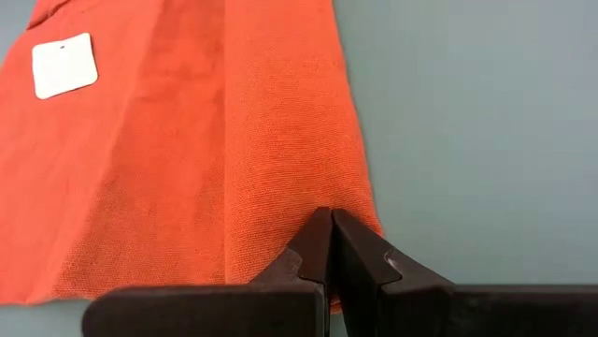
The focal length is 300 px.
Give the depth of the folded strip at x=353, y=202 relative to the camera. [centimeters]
Approximately 11.4 cm

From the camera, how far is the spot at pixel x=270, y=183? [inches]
Approximately 4.5 in

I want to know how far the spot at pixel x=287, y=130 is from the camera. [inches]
Approximately 4.8 in

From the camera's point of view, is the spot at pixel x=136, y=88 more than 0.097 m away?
Yes

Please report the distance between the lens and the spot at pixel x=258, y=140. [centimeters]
Approximately 12.1 cm

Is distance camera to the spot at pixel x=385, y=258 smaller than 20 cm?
Yes

